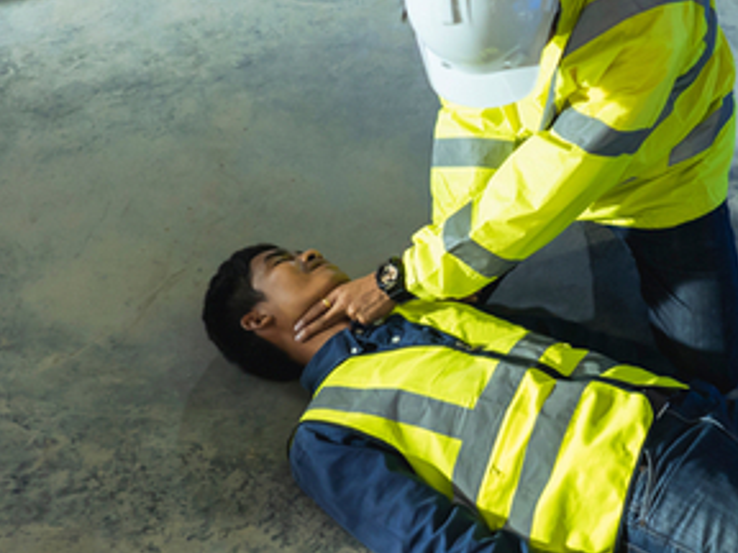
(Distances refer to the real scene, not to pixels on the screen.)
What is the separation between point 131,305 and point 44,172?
0.62 meters

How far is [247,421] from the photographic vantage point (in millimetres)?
3078

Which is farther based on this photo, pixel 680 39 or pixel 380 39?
pixel 380 39

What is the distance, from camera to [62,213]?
368 cm

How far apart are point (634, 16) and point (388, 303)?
74cm

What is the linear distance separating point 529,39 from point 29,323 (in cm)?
146

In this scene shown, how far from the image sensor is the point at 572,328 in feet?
10.5

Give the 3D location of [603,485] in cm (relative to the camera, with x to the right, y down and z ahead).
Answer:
(42, 37, 250)

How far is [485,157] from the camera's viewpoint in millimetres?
2779

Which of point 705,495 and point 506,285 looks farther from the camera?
point 506,285

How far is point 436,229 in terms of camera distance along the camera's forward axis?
274 centimetres

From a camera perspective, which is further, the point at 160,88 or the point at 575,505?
the point at 160,88

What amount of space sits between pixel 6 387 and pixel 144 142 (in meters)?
0.98

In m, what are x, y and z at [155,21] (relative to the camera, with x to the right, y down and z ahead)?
(-0.65, -0.78, 4.42)

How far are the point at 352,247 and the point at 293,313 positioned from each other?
1.96 ft

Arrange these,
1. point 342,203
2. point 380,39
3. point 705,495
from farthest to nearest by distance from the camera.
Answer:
1. point 380,39
2. point 342,203
3. point 705,495

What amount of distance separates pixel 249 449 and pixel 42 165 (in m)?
1.23

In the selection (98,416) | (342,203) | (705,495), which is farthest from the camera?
(342,203)

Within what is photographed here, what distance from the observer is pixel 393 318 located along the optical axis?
2.84 m

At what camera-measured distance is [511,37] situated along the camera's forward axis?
2.48 meters

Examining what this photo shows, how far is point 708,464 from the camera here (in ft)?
8.05

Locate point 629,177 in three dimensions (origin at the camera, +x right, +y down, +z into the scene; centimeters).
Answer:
(53, -20, 285)

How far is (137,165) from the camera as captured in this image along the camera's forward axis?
12.6 feet
